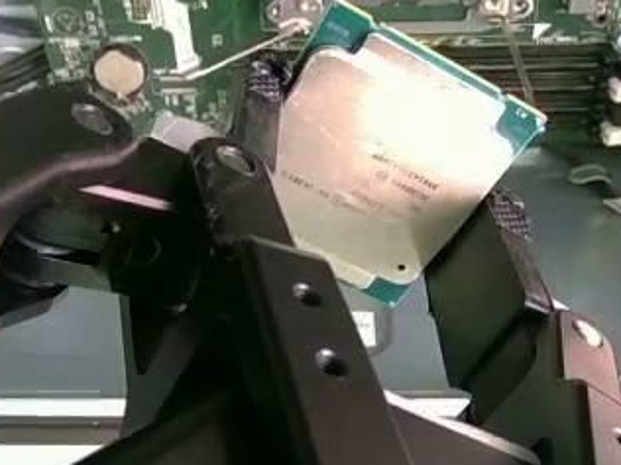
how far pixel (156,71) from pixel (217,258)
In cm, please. approx. 24.1 cm
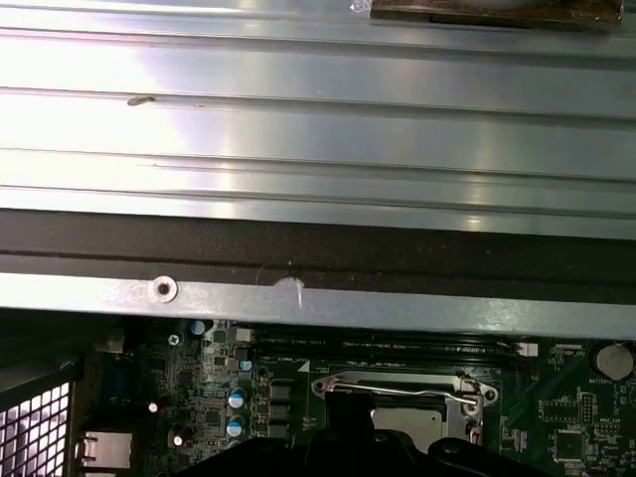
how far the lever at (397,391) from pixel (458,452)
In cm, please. approx. 11.7 cm
